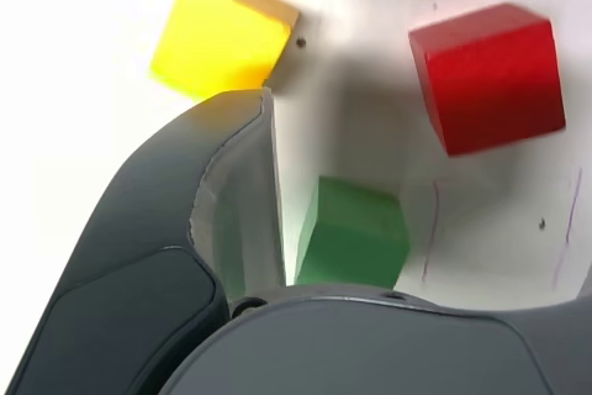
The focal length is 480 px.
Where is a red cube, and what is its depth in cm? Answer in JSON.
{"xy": [487, 78], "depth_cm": 16.1}
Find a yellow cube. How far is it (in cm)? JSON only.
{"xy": [221, 36], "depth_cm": 16.7}
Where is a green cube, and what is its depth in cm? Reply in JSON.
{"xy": [352, 235], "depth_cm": 19.4}
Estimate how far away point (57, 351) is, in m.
0.062
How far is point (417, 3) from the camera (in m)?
0.192
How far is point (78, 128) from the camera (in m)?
0.234
